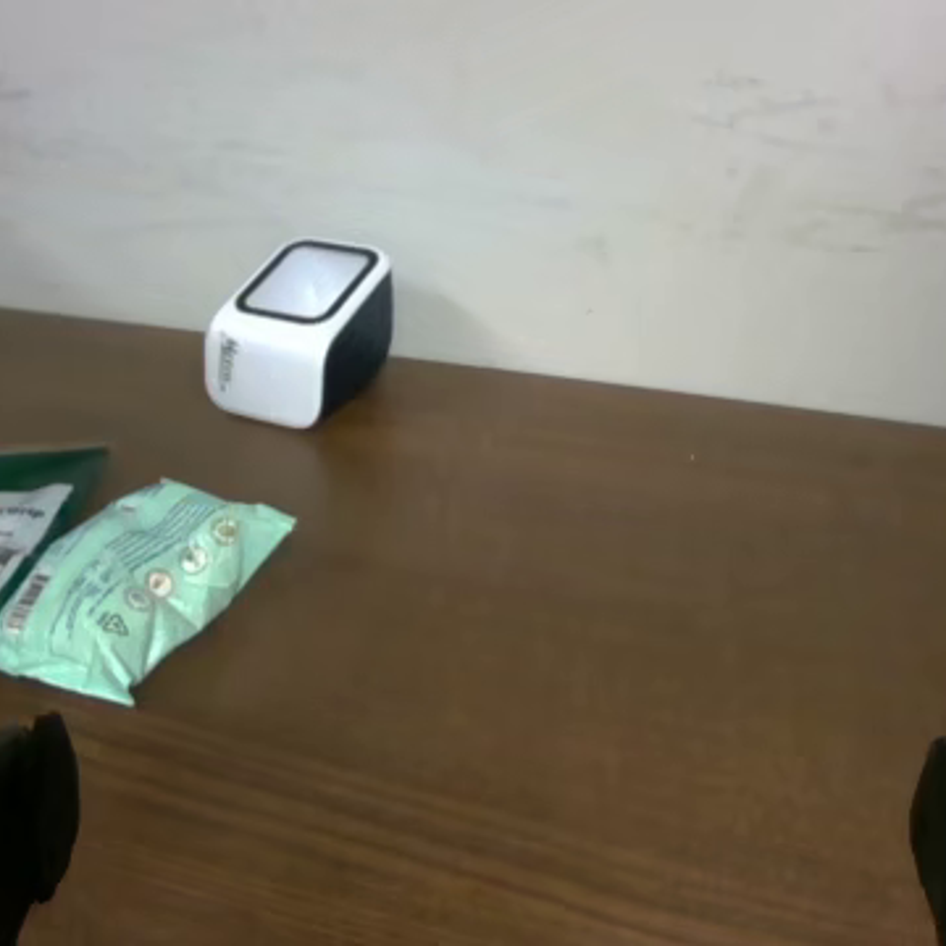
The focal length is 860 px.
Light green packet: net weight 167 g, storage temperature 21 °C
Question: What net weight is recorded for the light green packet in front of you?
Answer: 167 g

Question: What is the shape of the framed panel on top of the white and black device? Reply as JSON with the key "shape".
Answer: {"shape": "rounded rectangle"}

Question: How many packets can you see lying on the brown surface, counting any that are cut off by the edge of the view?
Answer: Two packets

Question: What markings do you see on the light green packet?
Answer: It has lines of printed text, a row of small round icons, a triangular symbol and a barcode.

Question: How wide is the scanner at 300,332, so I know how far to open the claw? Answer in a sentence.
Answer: Measured across, the scanner at 300,332 comes to 11.8 centimeters.

